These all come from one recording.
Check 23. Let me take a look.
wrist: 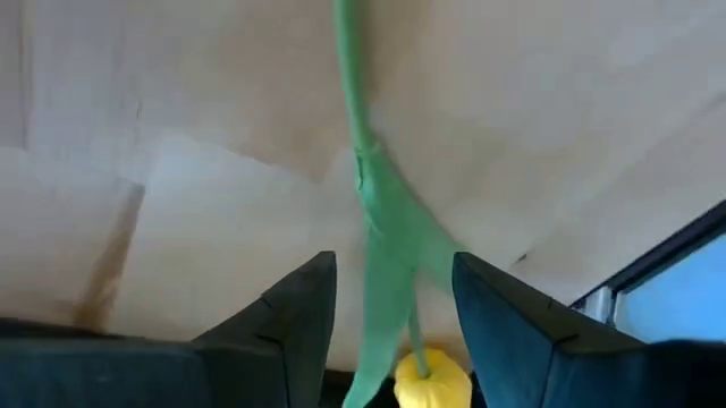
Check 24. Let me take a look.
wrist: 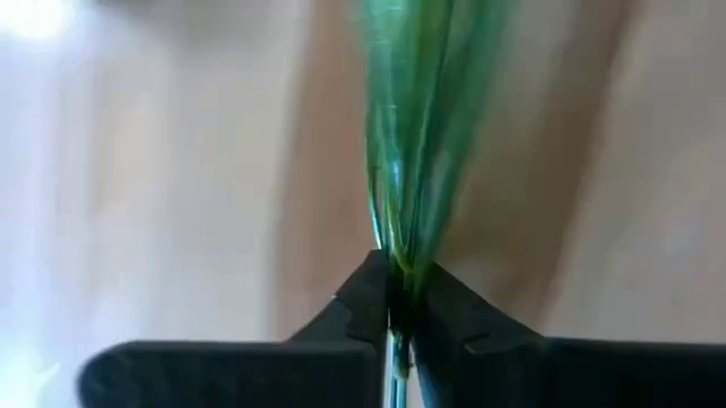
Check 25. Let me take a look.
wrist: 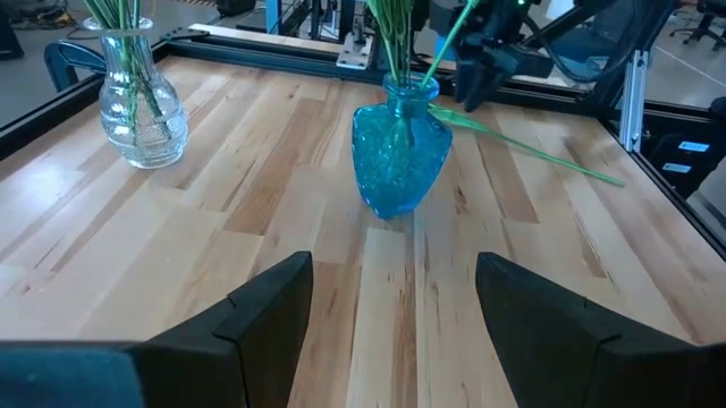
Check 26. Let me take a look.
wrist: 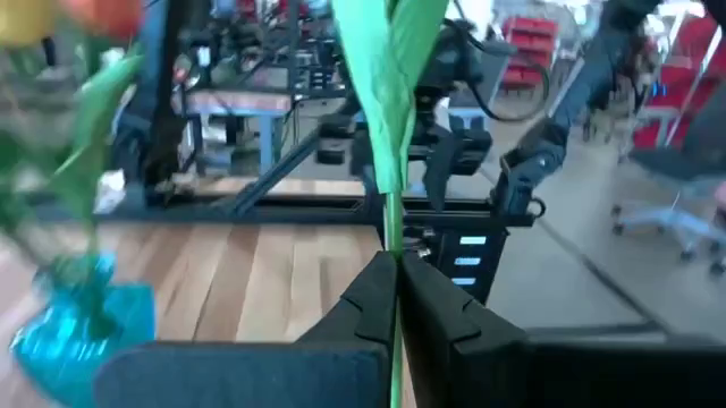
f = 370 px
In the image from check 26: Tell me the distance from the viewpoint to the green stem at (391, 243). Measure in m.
0.110
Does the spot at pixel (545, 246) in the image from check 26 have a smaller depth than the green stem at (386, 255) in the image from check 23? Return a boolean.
false
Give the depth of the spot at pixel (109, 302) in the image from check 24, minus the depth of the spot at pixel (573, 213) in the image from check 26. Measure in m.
-2.739
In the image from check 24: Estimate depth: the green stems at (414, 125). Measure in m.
0.094
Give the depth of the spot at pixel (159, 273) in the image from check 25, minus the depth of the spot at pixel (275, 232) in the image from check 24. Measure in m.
0.161
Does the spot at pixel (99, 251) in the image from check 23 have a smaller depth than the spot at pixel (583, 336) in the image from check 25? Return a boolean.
false
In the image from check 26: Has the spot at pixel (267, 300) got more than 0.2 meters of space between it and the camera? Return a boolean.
true
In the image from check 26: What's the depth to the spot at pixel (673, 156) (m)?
2.374
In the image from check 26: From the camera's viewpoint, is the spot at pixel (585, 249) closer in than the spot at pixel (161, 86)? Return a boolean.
false
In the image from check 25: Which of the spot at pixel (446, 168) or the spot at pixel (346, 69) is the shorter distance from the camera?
spot at pixel (446, 168)
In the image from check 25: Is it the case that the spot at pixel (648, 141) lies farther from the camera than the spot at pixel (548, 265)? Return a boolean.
true
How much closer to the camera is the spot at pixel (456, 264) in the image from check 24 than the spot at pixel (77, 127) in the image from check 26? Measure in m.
0.071
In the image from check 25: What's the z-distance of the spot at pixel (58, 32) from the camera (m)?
2.996
